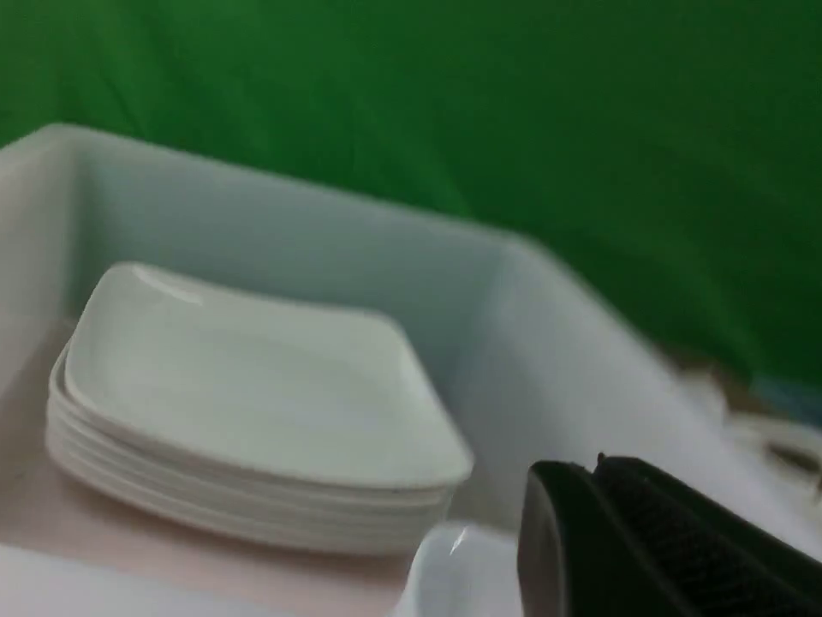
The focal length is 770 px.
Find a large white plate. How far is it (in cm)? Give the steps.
Pixel: (274, 386)
Edges: (72, 342), (450, 420)
Size in the image = √((450 − 72)² + (420 − 342)²) = 386 px
True size ≈ 22.9 cm
Depth = focal length × true size ÷ size in the image = 770 × 22.9 ÷ 386 = 45.7 cm
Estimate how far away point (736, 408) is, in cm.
66.3
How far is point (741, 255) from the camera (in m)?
0.666
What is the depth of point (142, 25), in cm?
59.1
